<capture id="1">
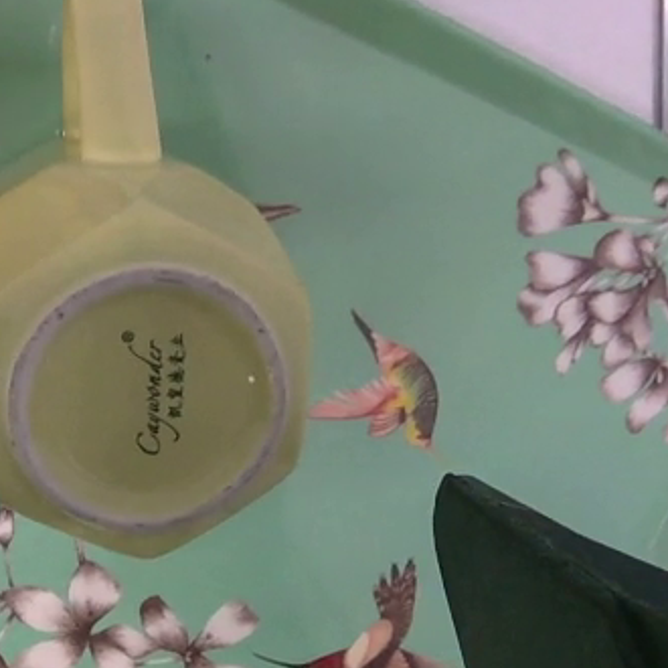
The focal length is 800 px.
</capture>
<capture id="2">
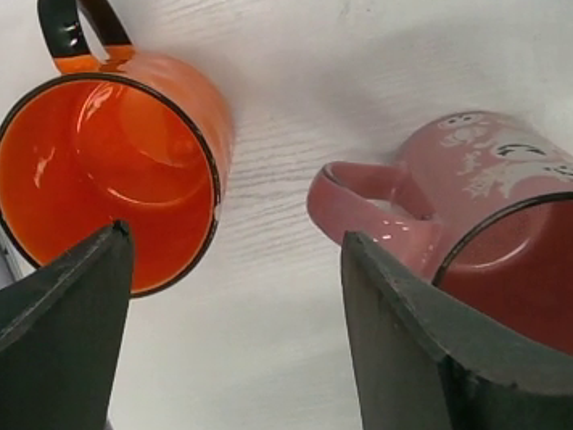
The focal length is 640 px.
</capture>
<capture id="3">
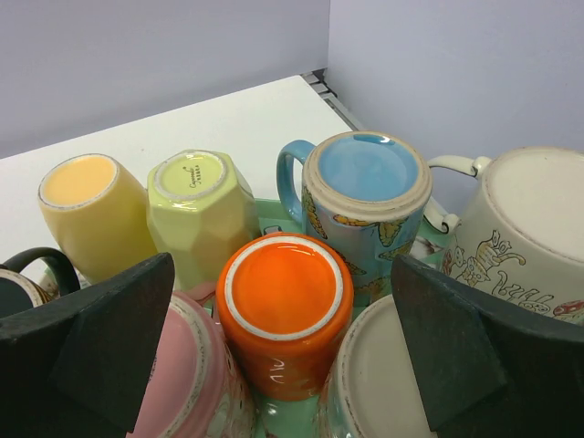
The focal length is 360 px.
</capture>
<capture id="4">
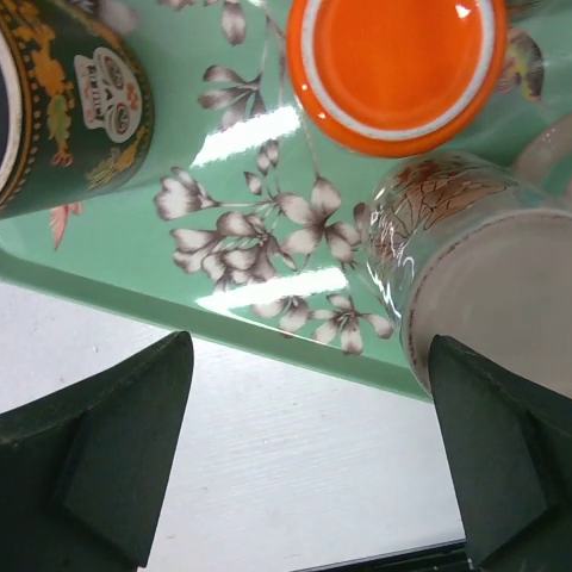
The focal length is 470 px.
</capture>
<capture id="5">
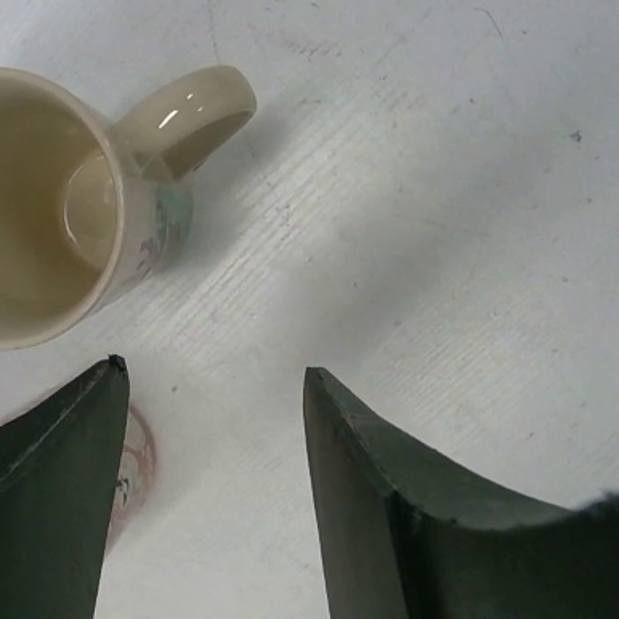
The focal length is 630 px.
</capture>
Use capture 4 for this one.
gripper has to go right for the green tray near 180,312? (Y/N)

N

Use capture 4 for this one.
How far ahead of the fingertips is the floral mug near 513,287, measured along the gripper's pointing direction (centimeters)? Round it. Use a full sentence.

Along the gripper's pointing direction, the floral mug near 513,287 lies ahead of the fingertips by 1 centimeter.

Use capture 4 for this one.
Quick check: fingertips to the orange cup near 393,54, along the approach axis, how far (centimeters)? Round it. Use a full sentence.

The forward offset of the orange cup near 393,54 from the gripper's fingertips along the approach axis is 9 centimeters.

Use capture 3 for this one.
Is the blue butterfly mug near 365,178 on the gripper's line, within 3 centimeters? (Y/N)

N

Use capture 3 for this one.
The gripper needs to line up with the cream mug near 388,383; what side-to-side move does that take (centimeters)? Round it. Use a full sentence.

Compared with the fingertips, the cream mug near 388,383 sits off to the side by 4 centimeters to the right.

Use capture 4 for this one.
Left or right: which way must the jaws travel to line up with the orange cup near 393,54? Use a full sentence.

The orange cup near 393,54 is positioned to the gripper's right.

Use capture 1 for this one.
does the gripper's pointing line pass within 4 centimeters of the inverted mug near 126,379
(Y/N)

Y

